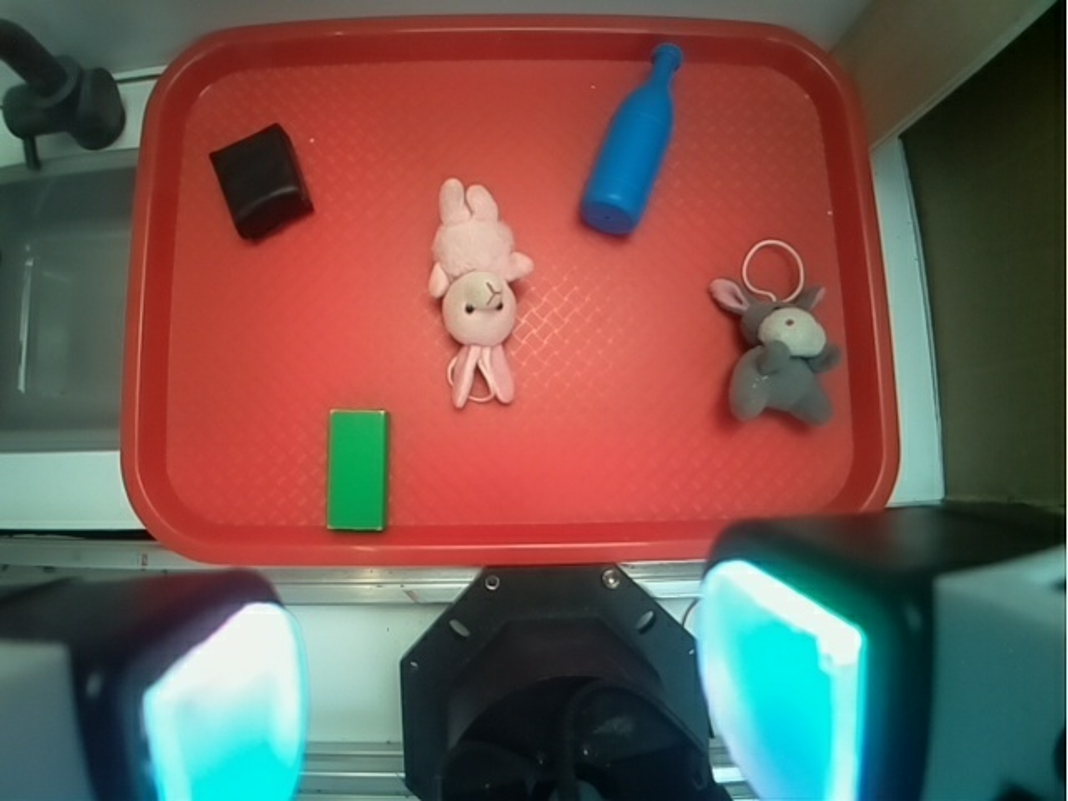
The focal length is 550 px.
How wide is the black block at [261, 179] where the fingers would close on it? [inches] 1.7
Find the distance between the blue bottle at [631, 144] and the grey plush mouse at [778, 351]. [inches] 5.2
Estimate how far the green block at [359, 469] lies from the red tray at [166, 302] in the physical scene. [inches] 5.7
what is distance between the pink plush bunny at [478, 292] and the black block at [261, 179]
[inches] 5.4
